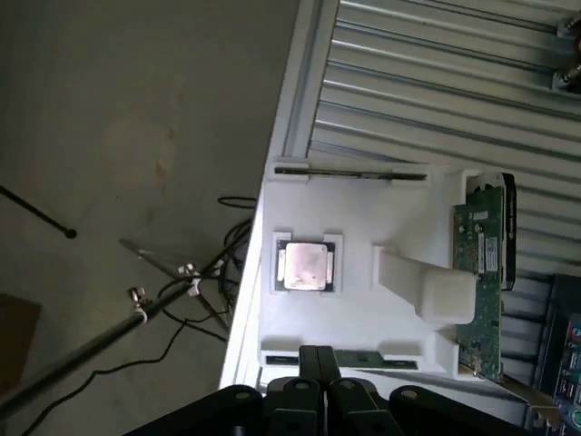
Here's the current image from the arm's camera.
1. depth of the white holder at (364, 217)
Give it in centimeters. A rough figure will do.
34 centimeters
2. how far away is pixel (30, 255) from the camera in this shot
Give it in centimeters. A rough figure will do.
121 centimeters
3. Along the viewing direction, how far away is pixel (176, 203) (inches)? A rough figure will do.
48 inches
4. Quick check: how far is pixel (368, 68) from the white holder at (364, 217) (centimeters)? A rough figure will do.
15 centimeters
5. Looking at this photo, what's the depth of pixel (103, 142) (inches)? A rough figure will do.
48 inches
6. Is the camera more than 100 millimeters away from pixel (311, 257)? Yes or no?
yes
